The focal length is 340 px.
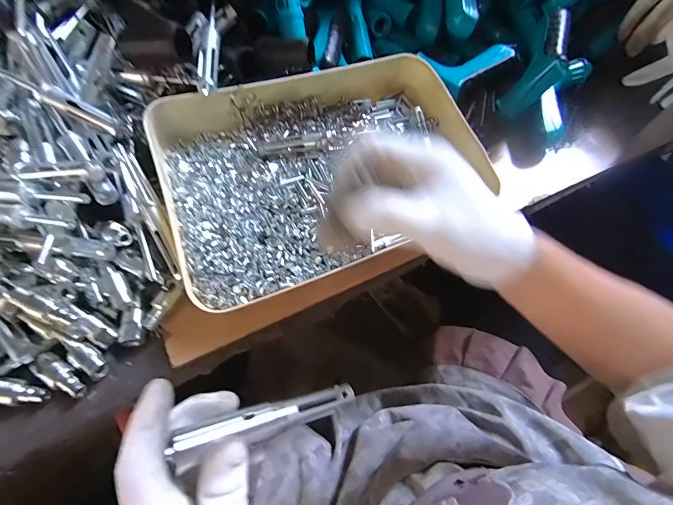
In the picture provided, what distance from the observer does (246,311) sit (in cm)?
33.9

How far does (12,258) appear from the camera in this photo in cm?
31.1

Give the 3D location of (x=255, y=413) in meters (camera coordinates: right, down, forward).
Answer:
(-0.052, 0.103, 0.222)

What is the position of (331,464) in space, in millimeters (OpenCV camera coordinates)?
(-6, 270, 439)

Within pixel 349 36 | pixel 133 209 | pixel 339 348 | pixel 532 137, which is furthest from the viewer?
pixel 339 348

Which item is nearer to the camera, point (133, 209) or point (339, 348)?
point (133, 209)

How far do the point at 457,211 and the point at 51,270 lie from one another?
13.18 inches

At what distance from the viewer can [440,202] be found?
19.4 centimetres

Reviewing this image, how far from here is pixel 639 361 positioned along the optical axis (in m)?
0.264

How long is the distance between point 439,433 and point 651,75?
509 mm

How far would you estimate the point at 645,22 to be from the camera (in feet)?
1.412

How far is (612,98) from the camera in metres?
0.454

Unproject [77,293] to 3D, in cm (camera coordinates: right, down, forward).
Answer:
(-23.9, 3.8, 31.8)

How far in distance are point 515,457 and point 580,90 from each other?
0.463 metres

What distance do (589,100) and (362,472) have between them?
0.556 m

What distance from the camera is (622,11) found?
0.427 metres

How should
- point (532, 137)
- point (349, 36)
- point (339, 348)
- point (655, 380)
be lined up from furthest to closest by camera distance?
point (339, 348) → point (349, 36) → point (532, 137) → point (655, 380)

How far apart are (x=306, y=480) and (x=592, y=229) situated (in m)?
0.767

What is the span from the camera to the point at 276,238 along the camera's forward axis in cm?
33.0

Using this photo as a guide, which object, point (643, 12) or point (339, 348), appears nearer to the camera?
point (643, 12)

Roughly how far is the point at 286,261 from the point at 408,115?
249mm

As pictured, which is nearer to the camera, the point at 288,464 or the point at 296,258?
the point at 296,258

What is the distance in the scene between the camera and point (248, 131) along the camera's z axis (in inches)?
15.48
